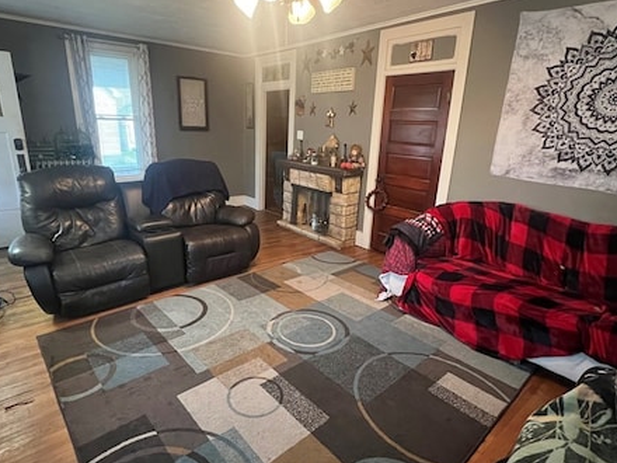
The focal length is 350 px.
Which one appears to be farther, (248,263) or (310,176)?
(310,176)

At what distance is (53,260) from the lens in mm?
2331

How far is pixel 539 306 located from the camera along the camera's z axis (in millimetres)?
2112

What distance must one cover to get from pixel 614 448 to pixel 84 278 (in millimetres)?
2783

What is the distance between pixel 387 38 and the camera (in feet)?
11.3

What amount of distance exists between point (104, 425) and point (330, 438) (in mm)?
1051

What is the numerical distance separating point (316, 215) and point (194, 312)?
2289 mm

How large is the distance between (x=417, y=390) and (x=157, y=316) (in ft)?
5.89

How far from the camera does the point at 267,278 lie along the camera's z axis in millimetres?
3161

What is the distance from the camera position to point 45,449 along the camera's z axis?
4.79ft

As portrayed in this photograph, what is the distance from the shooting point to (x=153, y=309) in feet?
8.39

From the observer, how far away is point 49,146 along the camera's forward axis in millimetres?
3777

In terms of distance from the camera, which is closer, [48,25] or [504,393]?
[504,393]

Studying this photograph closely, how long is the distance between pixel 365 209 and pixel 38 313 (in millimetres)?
3173

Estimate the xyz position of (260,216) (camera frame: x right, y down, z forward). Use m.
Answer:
(-0.75, -0.23, 5.24)

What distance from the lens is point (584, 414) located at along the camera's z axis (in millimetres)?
1163

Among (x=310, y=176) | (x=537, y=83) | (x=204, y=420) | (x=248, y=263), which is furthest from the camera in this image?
(x=310, y=176)

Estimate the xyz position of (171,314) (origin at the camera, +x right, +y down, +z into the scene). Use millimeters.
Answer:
(-1010, 611, 2502)

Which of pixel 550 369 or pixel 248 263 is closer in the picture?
pixel 550 369

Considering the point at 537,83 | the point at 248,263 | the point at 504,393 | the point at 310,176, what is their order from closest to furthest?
the point at 504,393, the point at 537,83, the point at 248,263, the point at 310,176

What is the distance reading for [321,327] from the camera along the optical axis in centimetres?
245

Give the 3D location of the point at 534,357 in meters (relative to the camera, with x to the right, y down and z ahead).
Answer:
(1.31, 0.73, 2.08)

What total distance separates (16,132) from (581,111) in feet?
16.3
